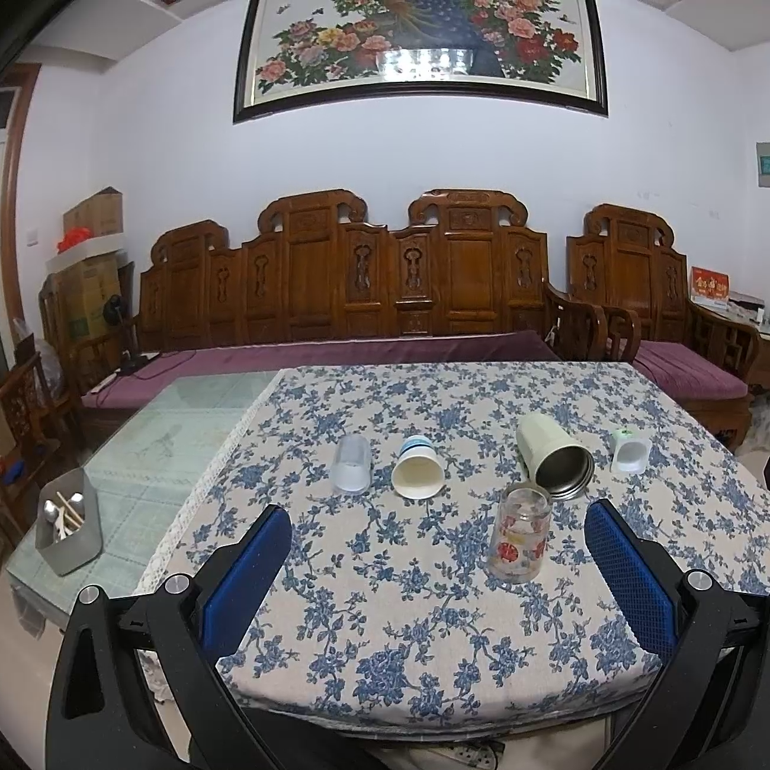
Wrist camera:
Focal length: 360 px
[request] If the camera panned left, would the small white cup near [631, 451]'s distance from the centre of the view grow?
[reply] yes
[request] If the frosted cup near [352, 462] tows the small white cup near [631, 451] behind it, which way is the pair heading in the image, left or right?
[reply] left
